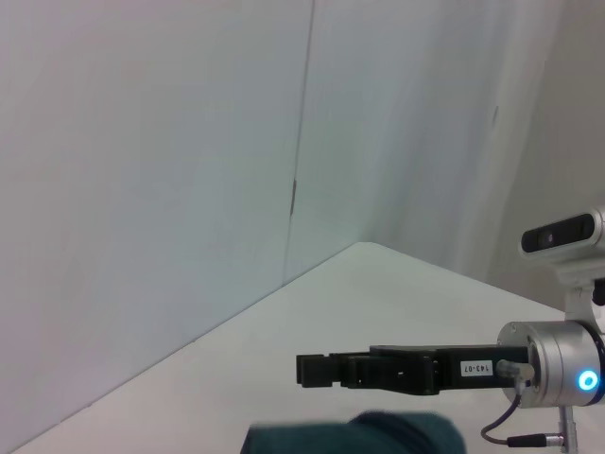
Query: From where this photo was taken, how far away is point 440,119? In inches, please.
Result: 39.8 inches
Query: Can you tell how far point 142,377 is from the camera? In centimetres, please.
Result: 56.9 centimetres
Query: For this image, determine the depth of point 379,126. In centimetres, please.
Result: 82.3 centimetres
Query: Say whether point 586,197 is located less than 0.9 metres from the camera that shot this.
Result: no
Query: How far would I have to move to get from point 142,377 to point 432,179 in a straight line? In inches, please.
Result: 27.3 inches
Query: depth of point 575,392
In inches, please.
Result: 14.7 inches
